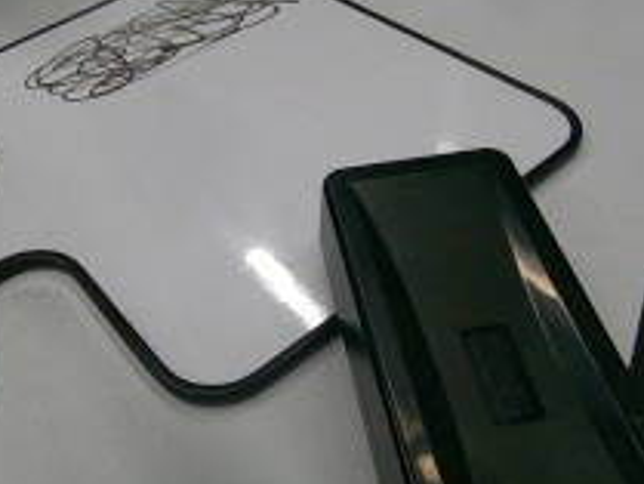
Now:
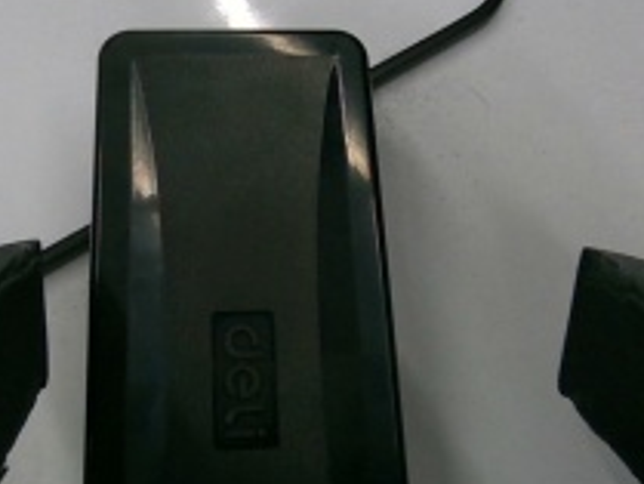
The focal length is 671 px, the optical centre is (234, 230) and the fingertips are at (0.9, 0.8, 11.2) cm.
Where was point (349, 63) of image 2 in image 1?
[503, 164]
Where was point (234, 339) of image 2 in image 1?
[482, 347]
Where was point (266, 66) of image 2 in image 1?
[445, 175]
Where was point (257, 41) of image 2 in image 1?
[433, 162]
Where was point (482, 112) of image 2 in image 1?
[596, 211]
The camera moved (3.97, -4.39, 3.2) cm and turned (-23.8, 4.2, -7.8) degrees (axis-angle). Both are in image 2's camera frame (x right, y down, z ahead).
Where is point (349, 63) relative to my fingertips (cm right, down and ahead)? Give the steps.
Match in image 1: (503, 164)
Lens distortion: small
With the camera's turn undone = (503, 164) rotated by (23.8, -4.2, 7.8) degrees = (504, -100)
Shift in y = -100 − 63 = -163 px
Pixels from centre = -100 − 230 = -330 px
Depth = (focal length × move down − pixels from centre × move ahead) ÷ shift = (671 × (-4.39) − (-330) × 3.2) ÷ (-163) = (-2945.69 − (-1056)) ÷ (-163) = -1889.69 ÷ (-163) = 11.6 cm
Right of the camera = (x − centre x) × depth ÷ focal length = (349 − 234) × 11.6 ÷ 671 = 2.0 cm
Down from the camera = (y − centre y) × depth ÷ focal length = (63 − 230) × 11.6 ÷ 671 = -2.9 cm
From the fingertips = (right, down, depth) − fingertips = (2.0, -2.9, 11.6) − (0.9, 0.8, 11.2) = (1.1, -3.7, 0.4) cm
Would the fingertips close on that exact spot? no
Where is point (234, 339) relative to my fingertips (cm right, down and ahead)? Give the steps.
Match in image 1: (482, 347)
Lens distortion: small
With the camera's turn undone = (482, 347) rotated by (23.8, -4.2, 7.8) degrees = (429, 94)
Shift in y = 94 − 339 = -245 px
Pixels from centre = 94 − 230 = -136 px
Depth = (focal length × move down − pixels from centre × move ahead) ÷ shift = (671 × (-4.39) − (-136) × 3.2) ÷ (-245) = (-2945.69 − (-435.2)) ÷ (-245) = -2510.49 ÷ (-245) = 10.2 cm
Right of the camera = (x − centre x) × depth ÷ focal length = (234 − 234) × 10.2 ÷ 671 = 0.0 cm
Down from the camera = (y − centre y) × depth ÷ focal length = (339 − 230) × 10.2 ÷ 671 = 1.7 cm
From the fingertips = (right, down, depth) − fingertips = (0.0, 1.7, 10.2) − (0.9, 0.8, 11.2) = (-0.9, 0.9, -1.0) cm
Would the fingertips close on that exact spot? yes
